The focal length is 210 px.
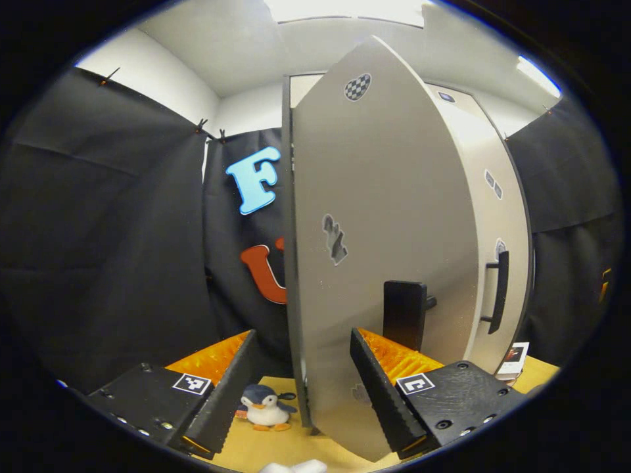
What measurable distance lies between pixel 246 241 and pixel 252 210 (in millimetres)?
160

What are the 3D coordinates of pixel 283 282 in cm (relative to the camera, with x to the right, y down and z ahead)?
(-13.9, 23.0, 90.2)

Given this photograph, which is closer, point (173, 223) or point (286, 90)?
point (286, 90)

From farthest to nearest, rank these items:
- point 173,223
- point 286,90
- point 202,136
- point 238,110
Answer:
point 238,110
point 202,136
point 173,223
point 286,90

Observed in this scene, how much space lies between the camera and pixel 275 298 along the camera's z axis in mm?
905

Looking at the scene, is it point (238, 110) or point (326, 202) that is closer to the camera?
point (326, 202)

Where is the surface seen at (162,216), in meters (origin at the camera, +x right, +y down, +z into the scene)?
(-0.539, -0.084, 0.608)

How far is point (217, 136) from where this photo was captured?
899mm

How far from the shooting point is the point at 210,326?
790 mm

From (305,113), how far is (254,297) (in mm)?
865

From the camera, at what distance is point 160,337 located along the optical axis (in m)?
0.510

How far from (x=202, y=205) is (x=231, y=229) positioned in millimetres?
189

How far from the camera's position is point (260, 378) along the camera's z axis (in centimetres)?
87.6

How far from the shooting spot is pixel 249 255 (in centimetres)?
91.2

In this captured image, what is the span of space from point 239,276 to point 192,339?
0.395m

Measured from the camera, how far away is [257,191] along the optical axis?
911 millimetres

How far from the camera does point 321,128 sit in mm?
269
